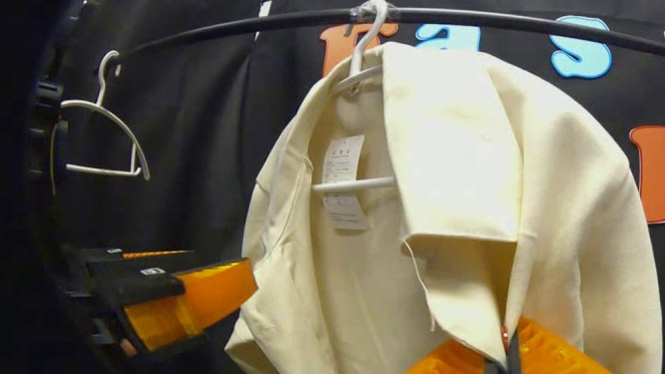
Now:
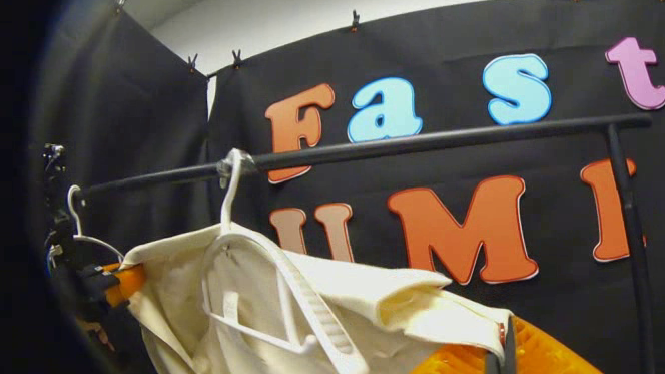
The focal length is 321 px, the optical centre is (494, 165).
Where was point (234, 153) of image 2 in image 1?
[375, 3]
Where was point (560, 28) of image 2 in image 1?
[625, 2]
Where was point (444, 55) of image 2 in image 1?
[513, 6]
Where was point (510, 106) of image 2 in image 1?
[572, 60]
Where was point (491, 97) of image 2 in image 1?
[555, 49]
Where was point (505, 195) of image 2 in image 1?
hidden
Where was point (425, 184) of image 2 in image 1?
hidden
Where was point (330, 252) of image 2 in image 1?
hidden
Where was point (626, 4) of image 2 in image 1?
out of view
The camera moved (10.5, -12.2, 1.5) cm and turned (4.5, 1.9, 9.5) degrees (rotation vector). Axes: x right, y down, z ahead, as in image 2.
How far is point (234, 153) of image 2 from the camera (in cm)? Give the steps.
Match in image 1: (375, 3)
Lens distortion: too large to triangulate
Estimated depth ~ 23.9 cm
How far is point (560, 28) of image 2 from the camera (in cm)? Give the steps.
Match in image 1: (625, 2)
Lens distortion: too large to triangulate
Estimated depth ~ 101.9 cm
